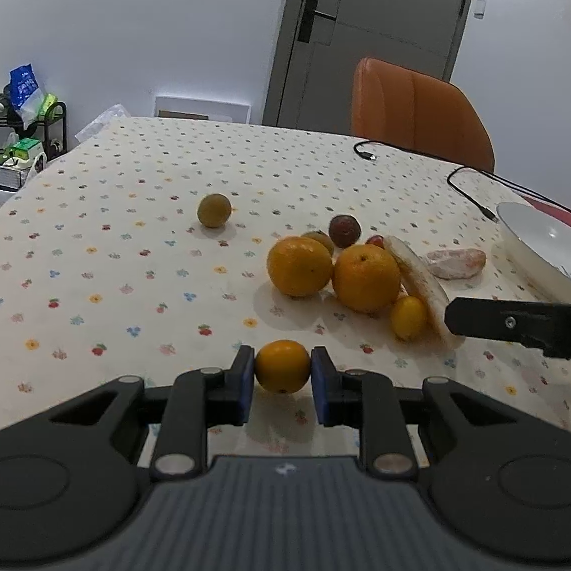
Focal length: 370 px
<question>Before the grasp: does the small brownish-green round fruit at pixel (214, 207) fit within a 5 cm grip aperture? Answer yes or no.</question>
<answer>yes</answer>
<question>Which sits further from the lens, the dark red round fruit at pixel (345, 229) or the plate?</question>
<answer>the plate</answer>
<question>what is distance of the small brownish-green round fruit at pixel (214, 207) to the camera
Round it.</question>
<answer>27 cm</answer>
